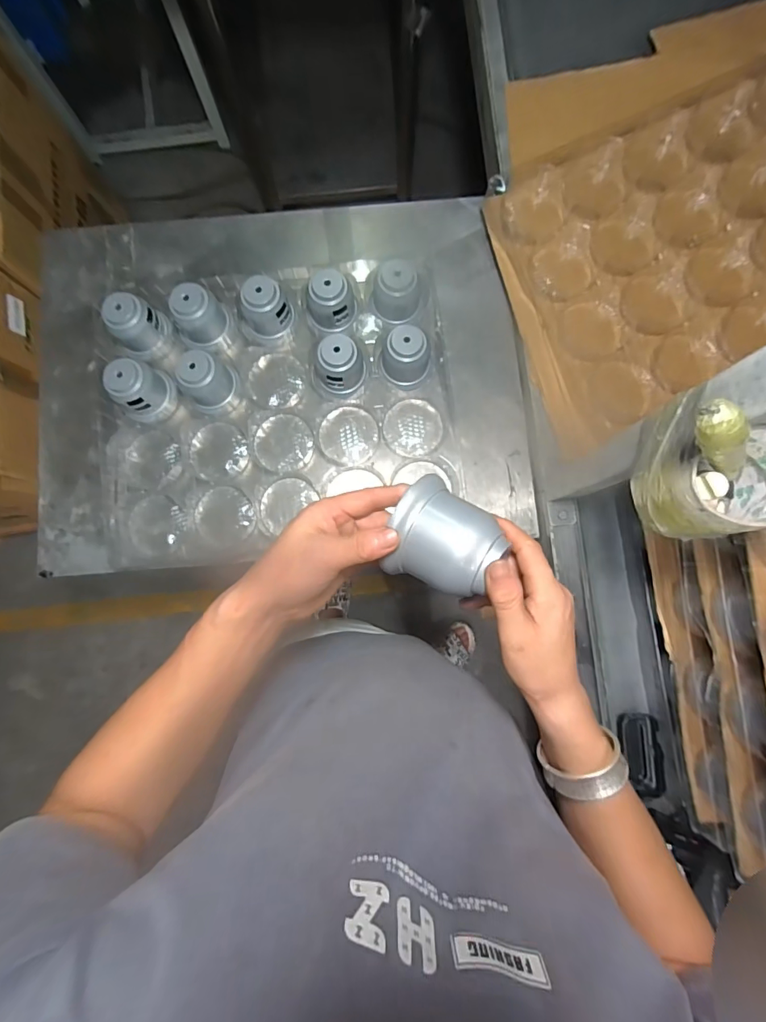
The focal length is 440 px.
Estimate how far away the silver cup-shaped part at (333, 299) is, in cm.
69.2
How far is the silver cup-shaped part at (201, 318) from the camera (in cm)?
70.2
